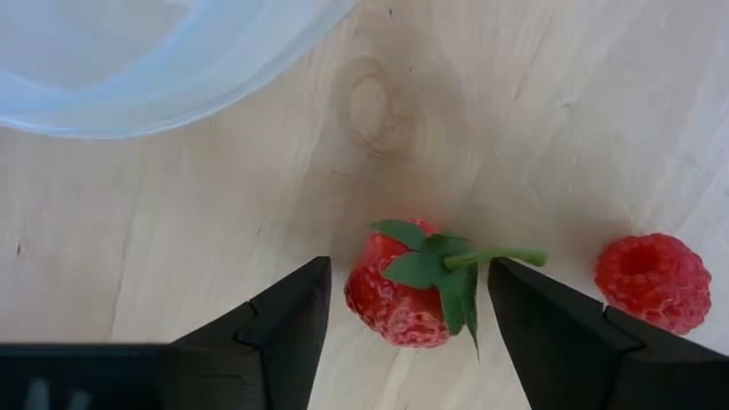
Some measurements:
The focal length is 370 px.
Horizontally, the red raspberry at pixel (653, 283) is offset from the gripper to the right.
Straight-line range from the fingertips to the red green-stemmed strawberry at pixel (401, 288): 2 centimeters.
